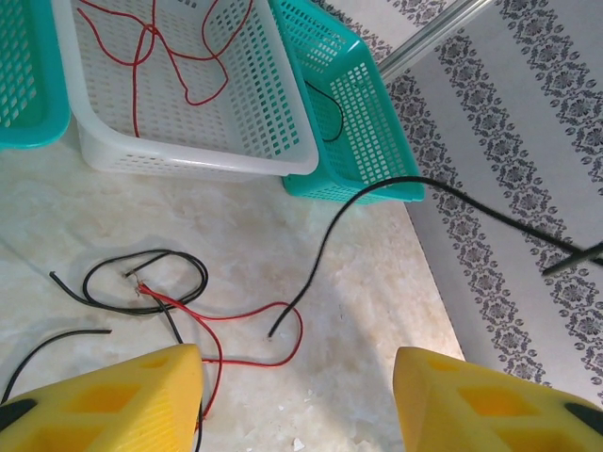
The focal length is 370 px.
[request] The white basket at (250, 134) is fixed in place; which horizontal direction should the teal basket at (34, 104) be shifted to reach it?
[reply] right
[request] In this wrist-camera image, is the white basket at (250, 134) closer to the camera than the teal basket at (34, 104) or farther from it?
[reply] farther
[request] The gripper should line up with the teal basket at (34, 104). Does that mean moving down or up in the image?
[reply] up
